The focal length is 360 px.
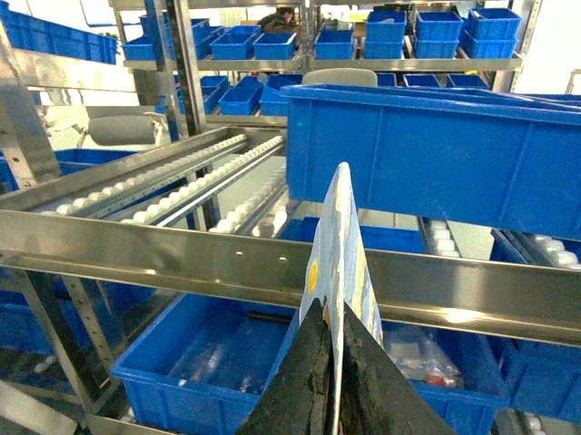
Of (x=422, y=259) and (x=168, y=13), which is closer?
(x=422, y=259)

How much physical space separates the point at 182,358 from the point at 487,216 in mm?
908

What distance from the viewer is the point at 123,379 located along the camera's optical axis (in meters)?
0.788

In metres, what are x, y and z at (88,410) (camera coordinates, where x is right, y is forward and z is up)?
(-0.508, 0.872, -0.445)

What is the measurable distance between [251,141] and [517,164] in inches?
41.14

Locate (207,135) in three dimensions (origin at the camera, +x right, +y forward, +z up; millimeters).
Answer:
(-312, 1238, 311)

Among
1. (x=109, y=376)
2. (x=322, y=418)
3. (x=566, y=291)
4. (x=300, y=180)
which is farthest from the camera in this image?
(x=109, y=376)

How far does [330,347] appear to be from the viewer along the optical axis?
0.280ft

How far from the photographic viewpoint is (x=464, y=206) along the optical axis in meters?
0.541

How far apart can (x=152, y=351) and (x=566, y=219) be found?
0.923 m

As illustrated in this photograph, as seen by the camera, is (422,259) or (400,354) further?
(400,354)

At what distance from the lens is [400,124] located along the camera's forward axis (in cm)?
50.8

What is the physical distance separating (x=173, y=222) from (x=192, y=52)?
2.300 ft

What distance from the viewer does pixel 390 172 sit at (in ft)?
1.783

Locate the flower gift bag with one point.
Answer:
(338, 263)

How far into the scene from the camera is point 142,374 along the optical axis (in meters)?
0.781

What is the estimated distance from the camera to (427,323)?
463 millimetres

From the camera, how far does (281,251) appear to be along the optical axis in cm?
47.0
